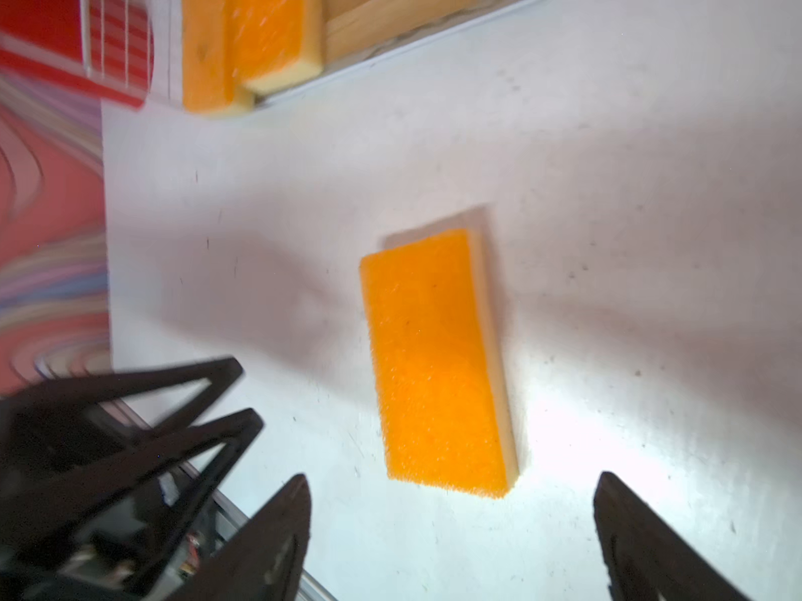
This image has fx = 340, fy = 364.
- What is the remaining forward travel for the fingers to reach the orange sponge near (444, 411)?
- 62 millimetres
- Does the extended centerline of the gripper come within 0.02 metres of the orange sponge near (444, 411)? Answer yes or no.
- No
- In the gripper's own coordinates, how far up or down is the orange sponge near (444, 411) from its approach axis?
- 33 millimetres down
